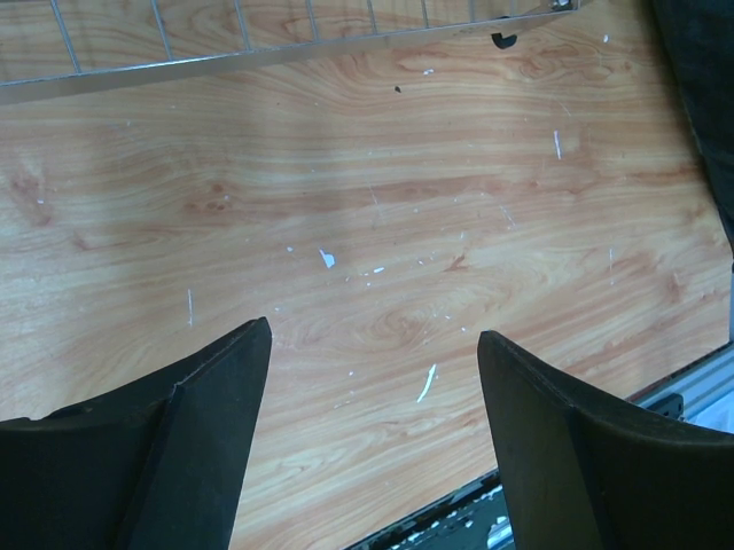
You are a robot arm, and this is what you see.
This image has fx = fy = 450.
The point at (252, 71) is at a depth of twenty-seven centimetres.
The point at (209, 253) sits twenty-seven centimetres from the camera.
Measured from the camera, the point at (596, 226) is forty-six centimetres away.
